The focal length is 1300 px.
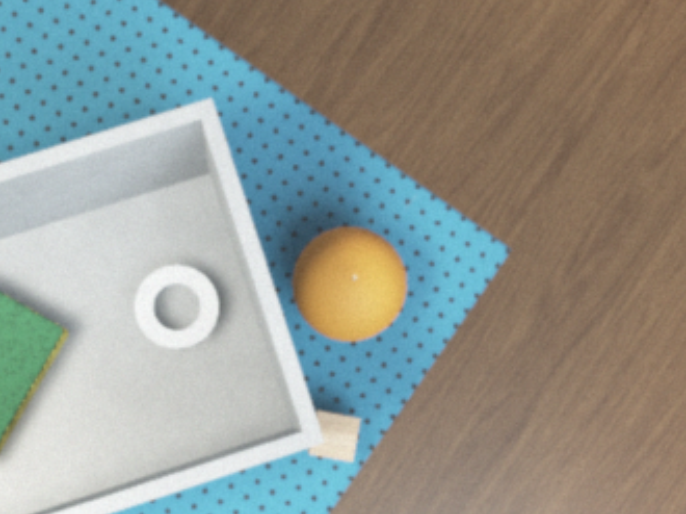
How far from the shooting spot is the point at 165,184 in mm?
878

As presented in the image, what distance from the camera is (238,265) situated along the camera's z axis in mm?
887

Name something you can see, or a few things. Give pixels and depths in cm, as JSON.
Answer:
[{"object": "cube", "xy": [335, 435], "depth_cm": 85.3}]

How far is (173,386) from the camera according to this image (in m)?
0.874

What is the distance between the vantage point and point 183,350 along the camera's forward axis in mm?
878

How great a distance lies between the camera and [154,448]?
86.8 cm

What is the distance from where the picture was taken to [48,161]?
719 mm

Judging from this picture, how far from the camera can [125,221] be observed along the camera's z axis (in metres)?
0.885

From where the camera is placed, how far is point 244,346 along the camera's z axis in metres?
0.881
